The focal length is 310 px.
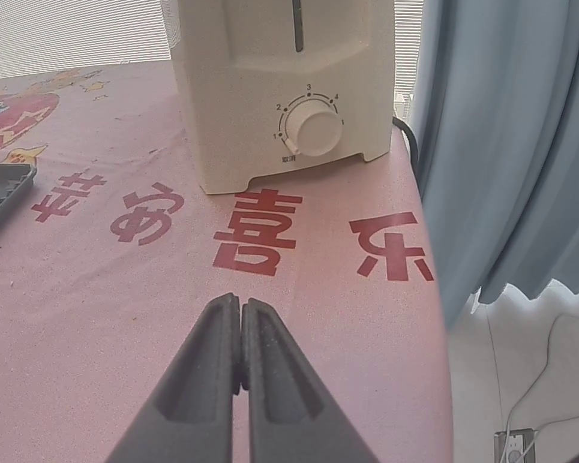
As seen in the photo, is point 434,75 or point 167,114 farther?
point 434,75

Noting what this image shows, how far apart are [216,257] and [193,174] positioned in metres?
0.076

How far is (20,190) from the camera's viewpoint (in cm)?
17.4

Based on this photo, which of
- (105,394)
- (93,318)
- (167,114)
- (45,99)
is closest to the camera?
(105,394)

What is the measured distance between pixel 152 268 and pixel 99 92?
336mm

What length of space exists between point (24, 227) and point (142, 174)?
9.0 centimetres

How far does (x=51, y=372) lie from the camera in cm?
10.8

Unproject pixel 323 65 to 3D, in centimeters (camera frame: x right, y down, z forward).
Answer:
(2.0, -8.5, 14.7)

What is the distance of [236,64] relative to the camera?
135 mm

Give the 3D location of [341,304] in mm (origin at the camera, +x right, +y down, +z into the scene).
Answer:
(22, 31, 137)

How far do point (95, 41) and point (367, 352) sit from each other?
3.536ft

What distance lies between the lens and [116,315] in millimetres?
130

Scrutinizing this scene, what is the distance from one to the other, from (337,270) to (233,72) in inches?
4.27

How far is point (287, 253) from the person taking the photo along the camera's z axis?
15.7 cm

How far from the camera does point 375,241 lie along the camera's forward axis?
16.1 centimetres

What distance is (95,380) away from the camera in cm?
10.9

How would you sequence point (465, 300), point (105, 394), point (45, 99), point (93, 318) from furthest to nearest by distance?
point (465, 300), point (45, 99), point (93, 318), point (105, 394)

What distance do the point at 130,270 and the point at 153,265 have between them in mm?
12

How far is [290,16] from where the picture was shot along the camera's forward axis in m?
0.128

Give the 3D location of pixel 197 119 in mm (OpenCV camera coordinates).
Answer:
(-48, -58, 151)

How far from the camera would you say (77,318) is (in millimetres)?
127

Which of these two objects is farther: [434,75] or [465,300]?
[465,300]
